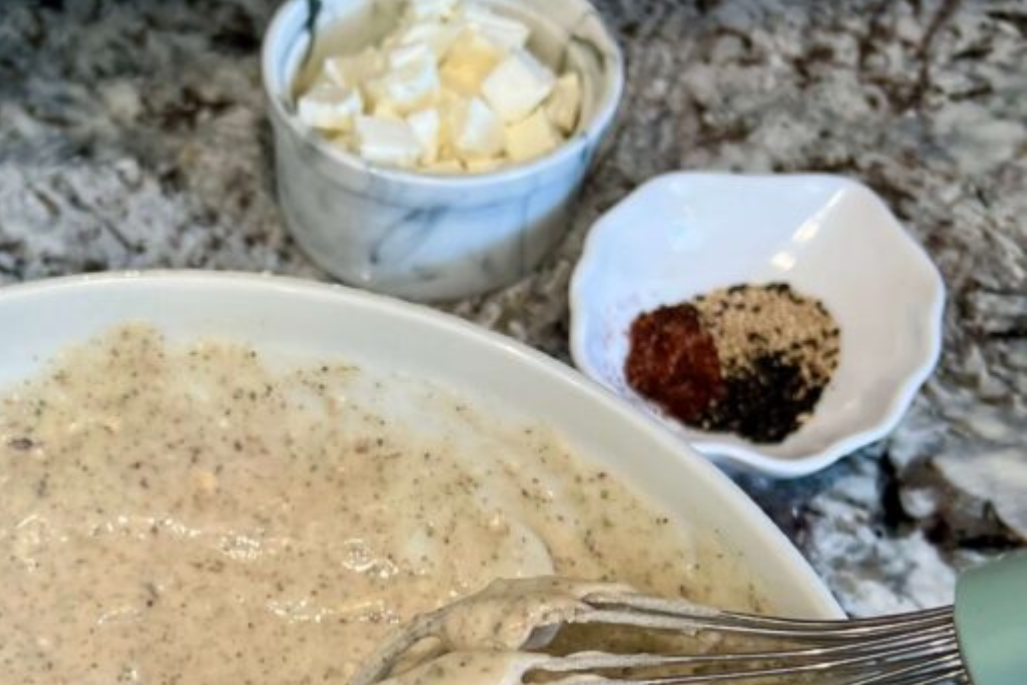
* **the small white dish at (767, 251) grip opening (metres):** 0.083
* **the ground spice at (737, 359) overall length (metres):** 0.047
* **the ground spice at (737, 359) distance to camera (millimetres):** 613
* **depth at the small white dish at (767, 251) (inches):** 24.7
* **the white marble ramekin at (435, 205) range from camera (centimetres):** 60.5
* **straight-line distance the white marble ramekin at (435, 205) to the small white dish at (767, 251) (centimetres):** 8.2
